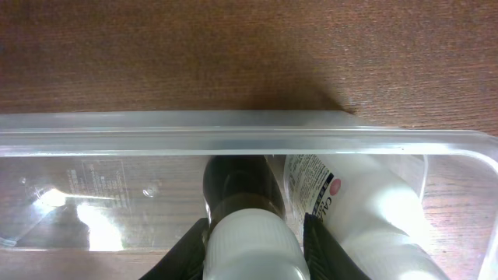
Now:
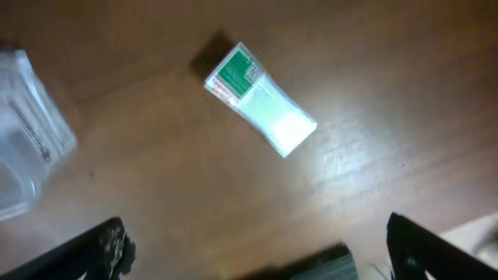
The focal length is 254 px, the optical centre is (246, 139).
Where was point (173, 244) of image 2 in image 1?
out of view
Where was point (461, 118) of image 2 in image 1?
out of view
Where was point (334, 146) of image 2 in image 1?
out of view
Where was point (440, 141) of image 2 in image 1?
out of view
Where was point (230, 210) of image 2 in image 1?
out of view
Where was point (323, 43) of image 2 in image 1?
out of view
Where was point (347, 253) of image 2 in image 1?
out of view
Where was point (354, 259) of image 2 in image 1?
out of view
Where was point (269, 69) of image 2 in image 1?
out of view
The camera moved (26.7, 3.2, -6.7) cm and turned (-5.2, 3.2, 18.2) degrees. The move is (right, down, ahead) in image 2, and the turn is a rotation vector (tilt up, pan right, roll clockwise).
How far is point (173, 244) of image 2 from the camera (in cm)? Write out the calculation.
Same point in image 1: out of view, so can't triangulate
Depth by eye ≈ 34.2 cm
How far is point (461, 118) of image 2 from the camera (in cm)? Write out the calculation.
Same point in image 1: out of view, so can't triangulate
Depth by eye ≈ 33.3 cm
